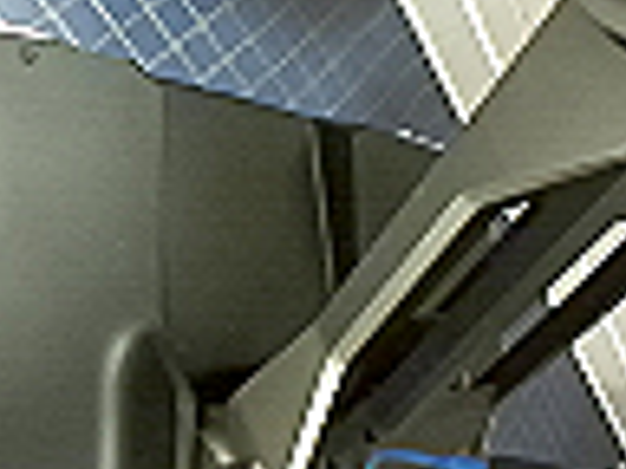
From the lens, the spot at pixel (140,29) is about 29 inches away.
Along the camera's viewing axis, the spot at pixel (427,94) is 43 inches out.
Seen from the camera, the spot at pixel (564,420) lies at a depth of 54 inches.
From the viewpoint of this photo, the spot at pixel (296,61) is 35 inches away.
